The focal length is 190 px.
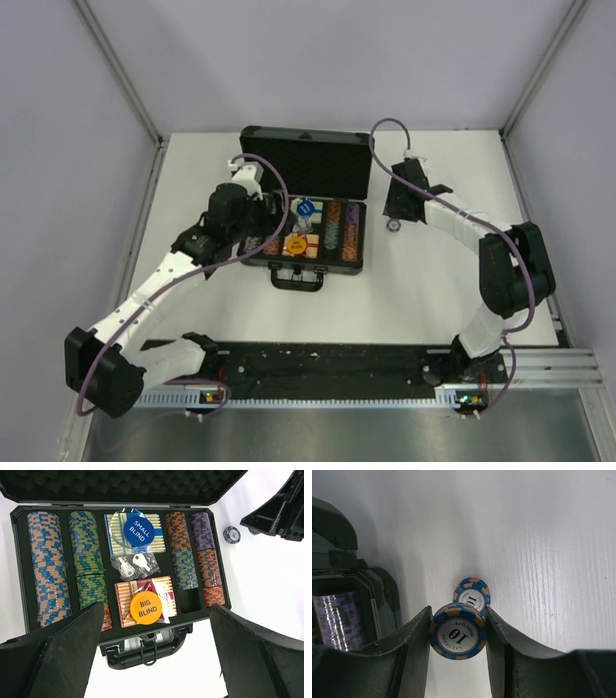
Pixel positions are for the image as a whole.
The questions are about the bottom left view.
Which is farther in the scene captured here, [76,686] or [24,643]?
[76,686]

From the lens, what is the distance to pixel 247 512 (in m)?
0.467

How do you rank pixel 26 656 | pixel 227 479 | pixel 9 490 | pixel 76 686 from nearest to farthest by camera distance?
pixel 26 656 < pixel 76 686 < pixel 9 490 < pixel 227 479

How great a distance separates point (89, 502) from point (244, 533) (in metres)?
0.365

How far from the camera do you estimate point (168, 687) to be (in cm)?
34.2

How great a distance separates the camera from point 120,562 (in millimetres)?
279

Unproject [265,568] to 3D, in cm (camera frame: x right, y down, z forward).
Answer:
(28.0, -4.0, 46.6)

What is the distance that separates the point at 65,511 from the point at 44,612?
0.479 ft

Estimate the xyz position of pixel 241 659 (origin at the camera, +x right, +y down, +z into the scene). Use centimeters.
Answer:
(4.4, 3.8, 9.2)

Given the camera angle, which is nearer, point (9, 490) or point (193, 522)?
point (9, 490)

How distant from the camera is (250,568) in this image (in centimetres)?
44.8

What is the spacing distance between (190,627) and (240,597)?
17.8 centimetres

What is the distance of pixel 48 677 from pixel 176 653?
1.007ft

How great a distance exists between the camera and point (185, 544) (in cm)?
31.0

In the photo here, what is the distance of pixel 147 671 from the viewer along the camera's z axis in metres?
0.332

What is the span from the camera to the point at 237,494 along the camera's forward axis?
0.463m

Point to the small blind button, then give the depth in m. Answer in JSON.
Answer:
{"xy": [138, 528], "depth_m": 0.281}

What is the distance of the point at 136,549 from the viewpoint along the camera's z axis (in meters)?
0.281

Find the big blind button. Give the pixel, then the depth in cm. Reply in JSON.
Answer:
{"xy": [146, 606], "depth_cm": 26.9}
